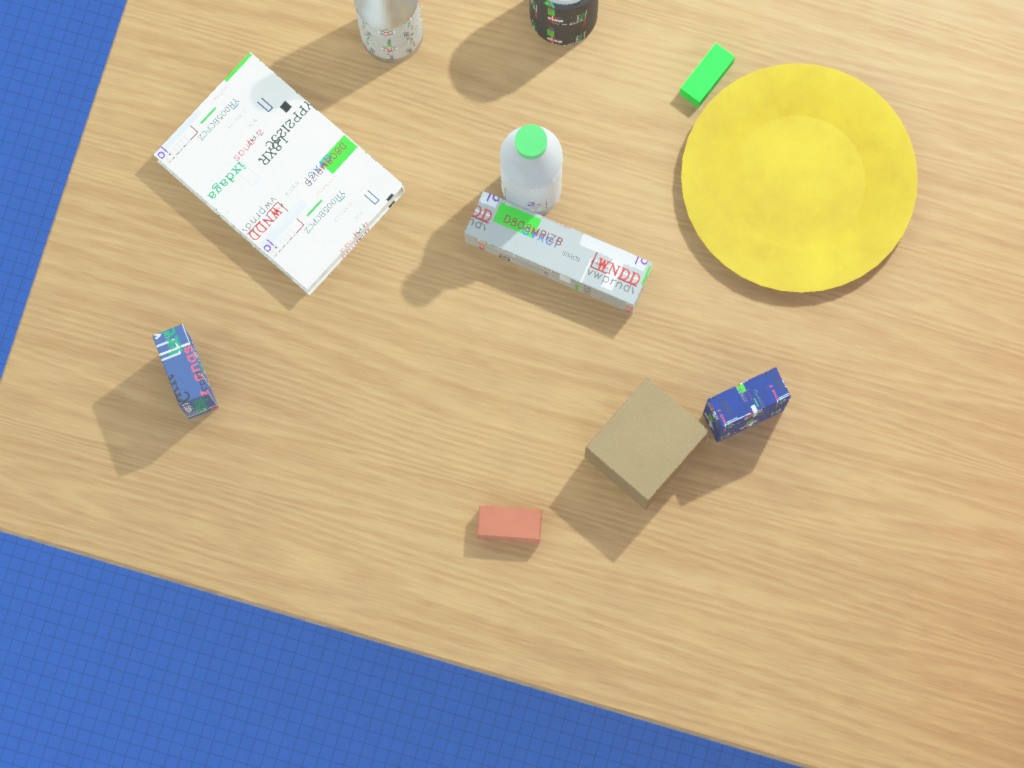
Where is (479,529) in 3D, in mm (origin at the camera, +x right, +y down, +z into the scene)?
(-31, 138, 2620)

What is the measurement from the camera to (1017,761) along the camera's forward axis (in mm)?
2600

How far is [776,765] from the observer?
3235 mm

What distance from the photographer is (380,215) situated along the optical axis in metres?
2.701

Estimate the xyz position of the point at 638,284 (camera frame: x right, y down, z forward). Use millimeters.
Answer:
(121, -95, 2646)

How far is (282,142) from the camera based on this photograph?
2689 mm

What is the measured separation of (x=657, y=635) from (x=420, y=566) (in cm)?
23.4

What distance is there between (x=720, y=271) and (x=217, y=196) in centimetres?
49.2

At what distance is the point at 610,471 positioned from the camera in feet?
8.546

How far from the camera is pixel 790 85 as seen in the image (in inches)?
106.61

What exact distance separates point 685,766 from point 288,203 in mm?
934

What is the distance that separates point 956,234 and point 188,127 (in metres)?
0.753

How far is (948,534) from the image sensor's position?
2.639 metres

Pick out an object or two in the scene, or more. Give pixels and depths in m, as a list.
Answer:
- box (646, 443): 2.592 m

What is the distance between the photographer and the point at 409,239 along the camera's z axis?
106.19 inches
